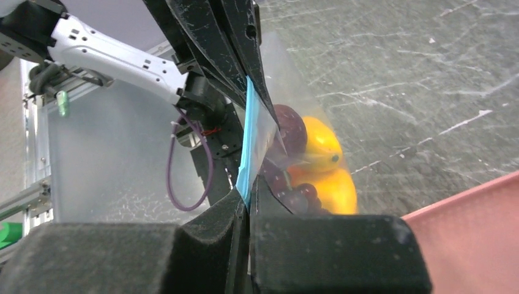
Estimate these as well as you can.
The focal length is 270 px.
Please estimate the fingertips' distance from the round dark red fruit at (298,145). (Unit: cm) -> 9.7 centimeters
